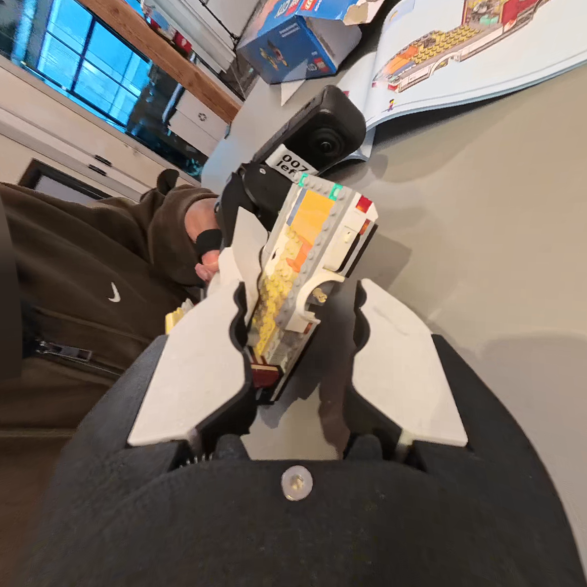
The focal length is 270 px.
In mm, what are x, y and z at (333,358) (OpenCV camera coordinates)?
(32, 50, 203)

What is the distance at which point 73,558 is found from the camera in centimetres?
4.2

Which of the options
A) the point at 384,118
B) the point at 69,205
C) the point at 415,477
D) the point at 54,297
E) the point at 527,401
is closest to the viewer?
the point at 415,477

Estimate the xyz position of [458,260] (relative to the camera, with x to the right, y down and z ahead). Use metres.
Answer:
(0.102, -0.020, 0.159)

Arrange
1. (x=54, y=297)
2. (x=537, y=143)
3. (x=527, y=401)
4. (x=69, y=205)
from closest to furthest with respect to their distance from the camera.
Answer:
(x=527, y=401) → (x=537, y=143) → (x=54, y=297) → (x=69, y=205)

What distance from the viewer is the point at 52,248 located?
0.296m

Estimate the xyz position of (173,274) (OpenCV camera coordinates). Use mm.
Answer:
(-165, -25, 376)

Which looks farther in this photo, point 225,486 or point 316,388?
point 316,388

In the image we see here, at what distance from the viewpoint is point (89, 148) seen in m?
2.951

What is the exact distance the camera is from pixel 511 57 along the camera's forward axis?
170 mm

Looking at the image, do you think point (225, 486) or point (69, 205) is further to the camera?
point (69, 205)

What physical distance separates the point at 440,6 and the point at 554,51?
0.106 metres

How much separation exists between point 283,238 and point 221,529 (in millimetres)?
154

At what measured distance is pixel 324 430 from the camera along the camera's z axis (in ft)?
0.617

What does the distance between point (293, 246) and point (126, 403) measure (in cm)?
12.0

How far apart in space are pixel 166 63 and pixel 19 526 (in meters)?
2.981

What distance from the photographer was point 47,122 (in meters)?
2.766

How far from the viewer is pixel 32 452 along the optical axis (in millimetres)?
200

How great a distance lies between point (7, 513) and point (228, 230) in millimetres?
235

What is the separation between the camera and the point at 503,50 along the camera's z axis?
17.5 cm

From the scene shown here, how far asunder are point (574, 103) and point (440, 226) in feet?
0.286

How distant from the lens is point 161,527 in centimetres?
4.4

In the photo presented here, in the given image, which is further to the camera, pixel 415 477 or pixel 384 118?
pixel 384 118
